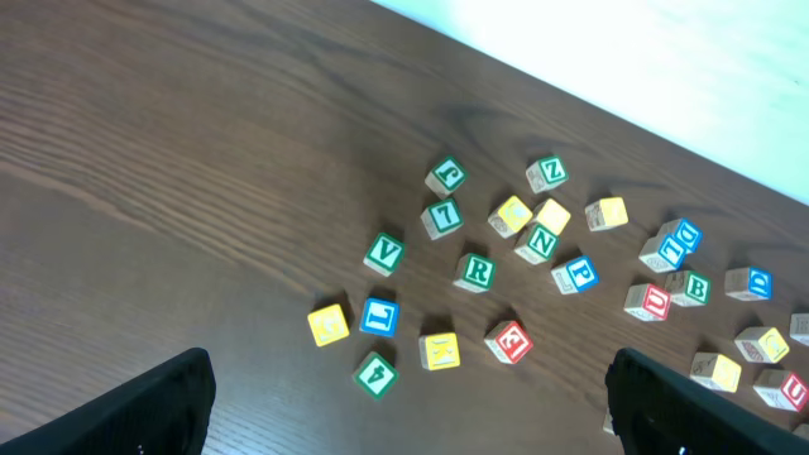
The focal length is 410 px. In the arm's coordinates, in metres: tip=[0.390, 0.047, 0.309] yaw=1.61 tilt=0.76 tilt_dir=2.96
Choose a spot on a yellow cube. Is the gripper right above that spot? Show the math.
Yellow cube: at (326, 320)
Spot straight below the gripper: (337, 351)
Gap right in the image ≈ -0.013 m
Gap up in the image ≈ 0.028 m
Image right, in the arm's axes = (cos(yaw), sin(yaw)) = (cos(1.61), sin(1.61)) = (-0.039, 0.999)
Image up, in the arm's axes = (-sin(yaw), cos(yaw)) = (-0.999, -0.039)
Move = gap right × image right + gap up × image up = -0.013 × (-0.039, 0.999) + 0.028 × (-0.999, -0.039) = (-0.027, -0.014) m
Target = tip + move = (0.390, 0.047) + (-0.027, -0.014) = (0.363, 0.033) m
Length of the move = √((-0.027)² + (-0.014)²) = 0.030 m
Lined up (within 0.02 m)? 0.030 ≥ 0.02, so no
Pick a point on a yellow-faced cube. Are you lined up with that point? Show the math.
Yellow-faced cube: at (436, 345)
Spot straight below the gripper: (337, 351)
Gap right in the image ≈ 0.089 m
Gap up in the image ≈ 0.007 m
Image right, in the arm's axes = (cos(yaw), sin(yaw)) = (cos(1.61), sin(1.61)) = (-0.039, 0.999)
Image up, in the arm's axes = (-sin(yaw), cos(yaw)) = (-0.999, -0.039)
Move = gap right × image right + gap up × image up = 0.089 × (-0.039, 0.999) + 0.007 × (-0.999, -0.039) = (-0.010, 0.089) m
Target = tip + move = (0.390, 0.047) + (-0.010, 0.089) = (0.380, 0.136) m
Length of the move = √((-0.010)² + 0.089²) = 0.090 m
Lined up (within 0.02 m)? 0.090 ≥ 0.02, so no
